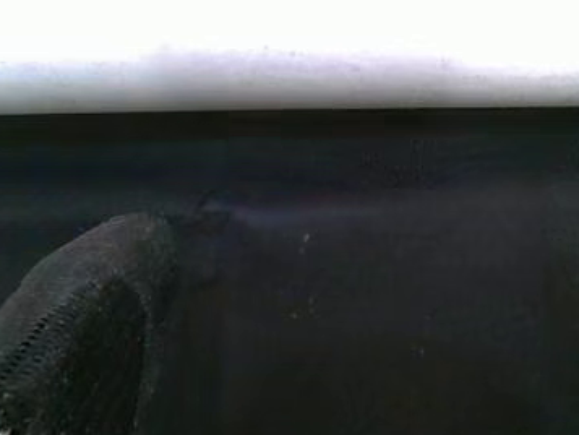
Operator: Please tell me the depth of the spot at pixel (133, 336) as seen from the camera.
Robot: Depth: 8.5 centimetres.
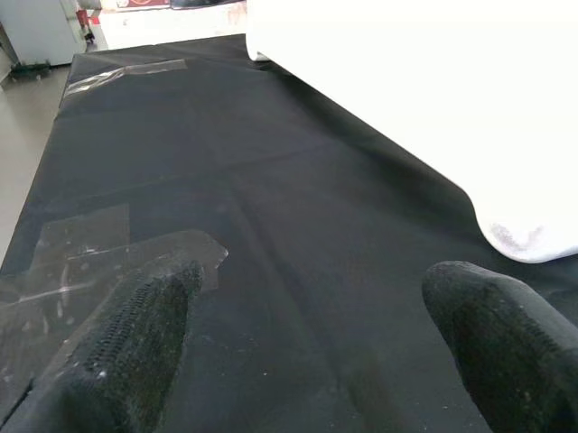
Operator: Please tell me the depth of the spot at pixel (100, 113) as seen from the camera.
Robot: Depth: 42.5 centimetres.
